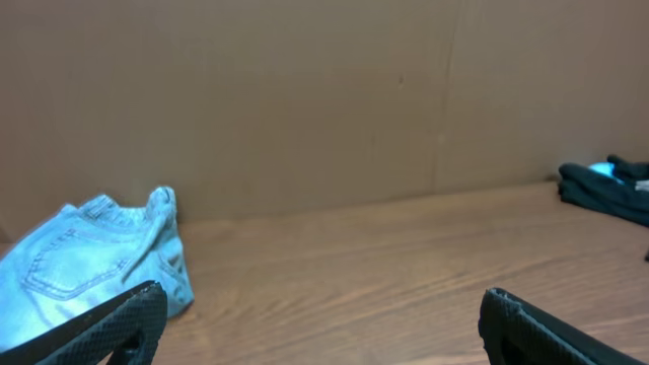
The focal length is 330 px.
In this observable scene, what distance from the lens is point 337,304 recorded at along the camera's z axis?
421 millimetres

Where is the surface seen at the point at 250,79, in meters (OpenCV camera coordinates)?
(-0.123, -0.171, 0.538)

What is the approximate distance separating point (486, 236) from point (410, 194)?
0.190 m

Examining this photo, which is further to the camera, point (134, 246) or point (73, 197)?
point (73, 197)

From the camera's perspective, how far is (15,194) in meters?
0.545

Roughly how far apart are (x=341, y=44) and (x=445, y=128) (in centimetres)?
27.3

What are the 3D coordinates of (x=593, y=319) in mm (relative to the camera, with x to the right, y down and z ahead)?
(315, 160, 383)

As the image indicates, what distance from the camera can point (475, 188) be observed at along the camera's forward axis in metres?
0.745

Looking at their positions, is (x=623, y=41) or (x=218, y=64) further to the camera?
(x=623, y=41)

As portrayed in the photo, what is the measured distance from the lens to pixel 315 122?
1.946 ft

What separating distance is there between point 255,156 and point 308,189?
0.124 m

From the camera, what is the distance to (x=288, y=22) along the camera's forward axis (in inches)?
20.21

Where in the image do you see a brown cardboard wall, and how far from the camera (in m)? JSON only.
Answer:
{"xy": [325, 91], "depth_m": 0.573}

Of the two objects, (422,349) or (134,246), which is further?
(134,246)

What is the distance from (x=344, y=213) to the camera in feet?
2.135

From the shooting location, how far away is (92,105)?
0.508 metres

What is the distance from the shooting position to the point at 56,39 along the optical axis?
46.1 cm

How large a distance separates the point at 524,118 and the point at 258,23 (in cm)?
57.0
